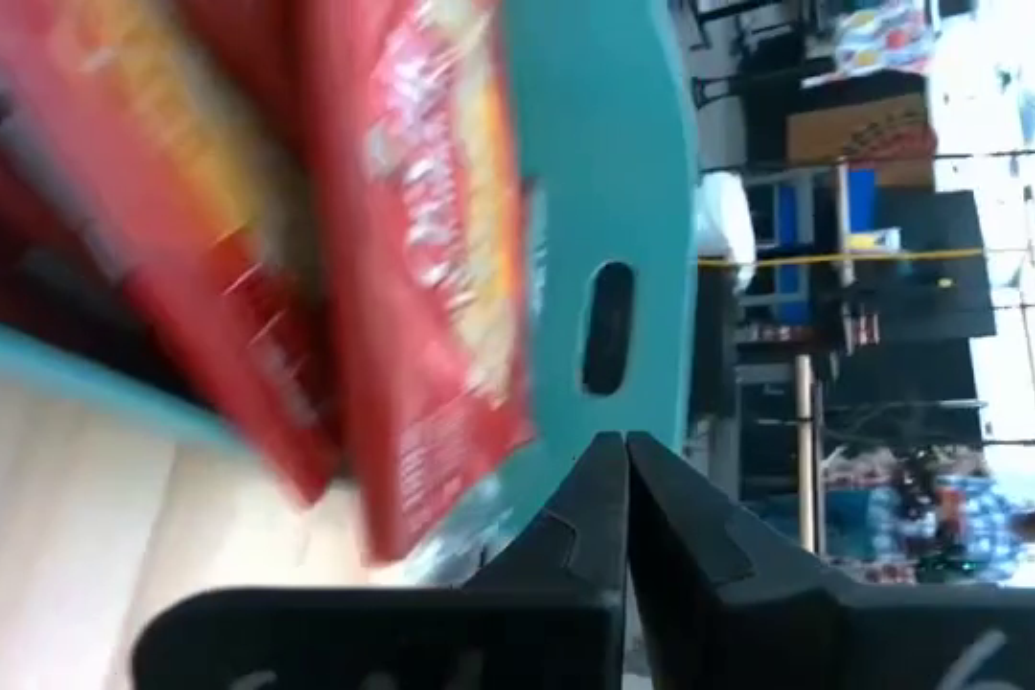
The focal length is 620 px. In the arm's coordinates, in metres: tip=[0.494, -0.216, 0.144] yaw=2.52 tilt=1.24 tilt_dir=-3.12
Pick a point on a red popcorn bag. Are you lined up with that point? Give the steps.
Red popcorn bag: at (138, 146)
Spot straight below the gripper: (364, 459)
Error right in the image ~ -0.050 m
Error up in the image ~ 0.049 m
Image right, in the arm's axes = (cos(yaw), sin(yaw)) = (cos(2.52), sin(2.52)) = (-0.813, 0.582)
Image up, in the arm's axes = (-sin(yaw), cos(yaw)) = (-0.582, -0.813)
Move = error right * image right + error up * image up = -0.050 * (-0.813, 0.582) + 0.049 * (-0.582, -0.813) = (0.012, -0.069) m
Target = tip + move = (0.494, -0.216) + (0.012, -0.069) = (0.506, -0.285) m
Length of the move = sqrt(0.012**2 + (-0.069)**2) = 0.070 m
Lined up (within 0.02 m)? 0.070 >= 0.02, so no
